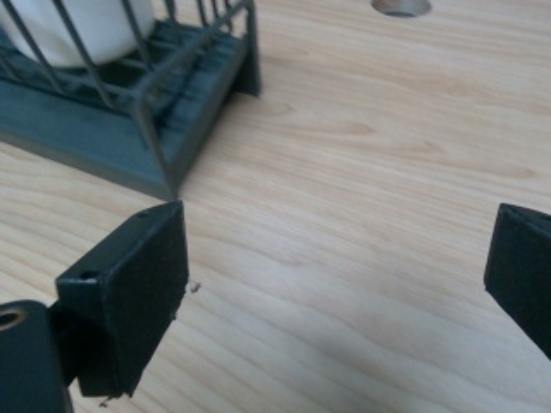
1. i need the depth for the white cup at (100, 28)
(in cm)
Maybe 16.1 centimeters.
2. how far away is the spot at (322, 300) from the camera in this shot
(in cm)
The camera is 14.7 centimeters from the spot at (322, 300).
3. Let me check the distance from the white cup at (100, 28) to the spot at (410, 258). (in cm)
Just about 16.3 centimeters.
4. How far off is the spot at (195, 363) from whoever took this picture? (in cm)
The depth is 13.6 centimeters.
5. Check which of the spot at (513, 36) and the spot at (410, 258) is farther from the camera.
The spot at (513, 36) is farther.
